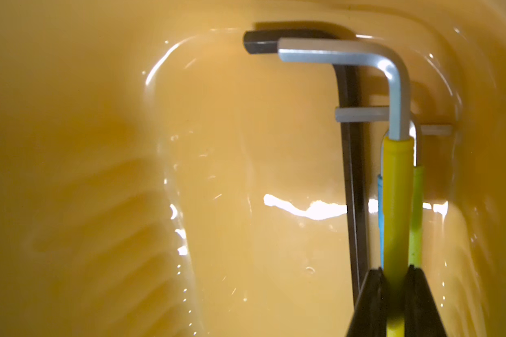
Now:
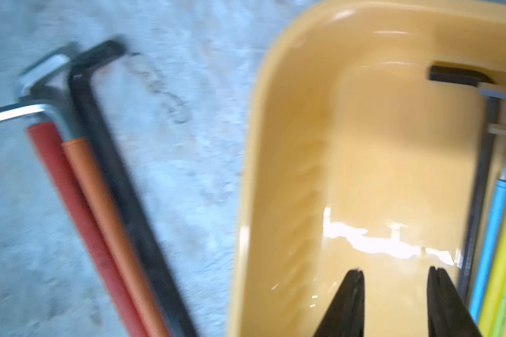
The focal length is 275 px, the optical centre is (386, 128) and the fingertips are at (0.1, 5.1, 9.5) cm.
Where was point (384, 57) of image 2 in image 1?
[191, 31]
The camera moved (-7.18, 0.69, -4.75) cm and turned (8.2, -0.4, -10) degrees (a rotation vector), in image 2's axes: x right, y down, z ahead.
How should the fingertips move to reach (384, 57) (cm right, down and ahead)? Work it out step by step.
Match in image 1: (191, 31)
Lens distortion: small
Corrected for the turn = (191, 31) rotated by (-8.2, 0.4, 10) degrees = (218, 44)
Shift in x = 218 − 384 = -166 px
Pixels from centre = 218 − 386 = -168 px
Depth = (focal length × move right − pixels from centre × move ahead) / shift = (275 × (-7.18) − (-168) × (-4.75)) / (-166) = (-1974.5 − 798) / (-166) = -2772.5 / (-166) = 16.7 cm
Right of the camera ≈ -0.1 cm
Down from the camera ≈ -4.0 cm
Offset = (right, down, depth) − fingertips = (-0.1, -4.0, 16.7) − (0.1, 5.1, 9.5) = (-0.2, -9.1, 7.2) cm
Is that point where the fingertips would close? no
